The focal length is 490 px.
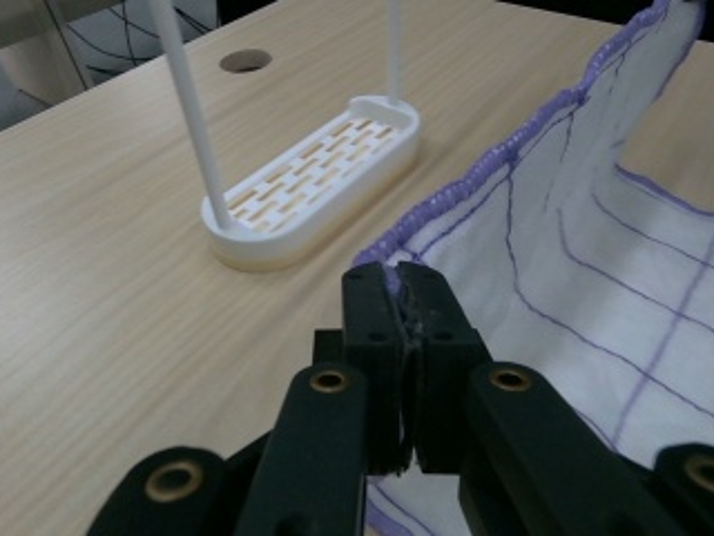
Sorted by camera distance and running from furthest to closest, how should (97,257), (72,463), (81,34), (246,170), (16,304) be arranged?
(81,34) → (246,170) → (97,257) → (16,304) → (72,463)

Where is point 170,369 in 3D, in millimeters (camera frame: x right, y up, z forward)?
(-88, -48, 228)

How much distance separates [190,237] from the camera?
290 mm

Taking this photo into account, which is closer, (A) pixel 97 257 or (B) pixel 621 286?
(B) pixel 621 286

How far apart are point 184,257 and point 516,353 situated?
7.37 inches

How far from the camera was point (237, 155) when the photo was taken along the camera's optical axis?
34.6 cm

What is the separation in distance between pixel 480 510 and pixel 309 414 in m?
0.029

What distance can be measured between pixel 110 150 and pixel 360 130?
0.187m

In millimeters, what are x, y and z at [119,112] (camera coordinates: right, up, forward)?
(-196, 128, 395)

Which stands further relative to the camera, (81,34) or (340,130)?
(81,34)

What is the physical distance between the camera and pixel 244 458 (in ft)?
0.212

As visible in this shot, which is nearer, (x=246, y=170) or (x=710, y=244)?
(x=710, y=244)

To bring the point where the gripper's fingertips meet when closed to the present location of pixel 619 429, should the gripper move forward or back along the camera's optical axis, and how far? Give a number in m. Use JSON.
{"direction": "forward", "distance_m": 0.085}

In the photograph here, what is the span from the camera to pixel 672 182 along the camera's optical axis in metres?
0.311

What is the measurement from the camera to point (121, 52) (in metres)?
1.889

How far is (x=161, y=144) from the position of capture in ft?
1.181

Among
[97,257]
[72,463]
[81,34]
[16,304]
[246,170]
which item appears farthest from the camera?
[81,34]

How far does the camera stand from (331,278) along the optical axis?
10.40 inches

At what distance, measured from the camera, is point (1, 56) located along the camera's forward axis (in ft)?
5.569

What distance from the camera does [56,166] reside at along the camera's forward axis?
1.133 ft

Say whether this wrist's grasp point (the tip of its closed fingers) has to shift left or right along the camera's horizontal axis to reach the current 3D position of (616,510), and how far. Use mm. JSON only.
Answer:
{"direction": "right", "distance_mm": 18}

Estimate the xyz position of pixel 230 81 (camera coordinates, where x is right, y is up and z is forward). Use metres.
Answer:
(-0.111, 0.164, 0.424)

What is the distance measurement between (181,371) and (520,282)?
172 millimetres

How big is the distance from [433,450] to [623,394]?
165mm

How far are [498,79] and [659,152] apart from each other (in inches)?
5.56

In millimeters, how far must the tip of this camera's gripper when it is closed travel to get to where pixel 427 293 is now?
19

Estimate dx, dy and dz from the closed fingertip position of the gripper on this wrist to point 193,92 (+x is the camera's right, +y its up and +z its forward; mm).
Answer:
(-76, 80, 85)
